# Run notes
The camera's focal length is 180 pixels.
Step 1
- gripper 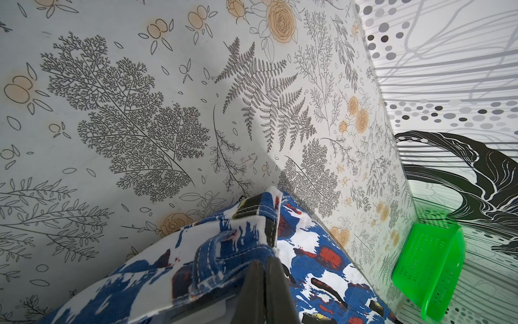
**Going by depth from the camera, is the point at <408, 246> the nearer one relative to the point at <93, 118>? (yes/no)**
No.

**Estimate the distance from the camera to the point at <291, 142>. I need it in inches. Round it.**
10

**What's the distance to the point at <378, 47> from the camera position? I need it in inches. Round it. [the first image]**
12

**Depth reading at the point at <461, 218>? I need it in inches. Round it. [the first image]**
20

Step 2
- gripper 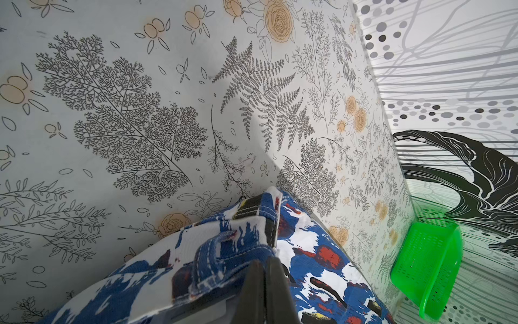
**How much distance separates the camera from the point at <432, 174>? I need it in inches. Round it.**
18

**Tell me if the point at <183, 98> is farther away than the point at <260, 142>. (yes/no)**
No.

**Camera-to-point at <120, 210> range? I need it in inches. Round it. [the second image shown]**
6

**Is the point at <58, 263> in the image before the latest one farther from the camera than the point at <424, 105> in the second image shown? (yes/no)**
No.

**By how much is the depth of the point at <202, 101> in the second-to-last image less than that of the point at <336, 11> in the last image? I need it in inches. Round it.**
3

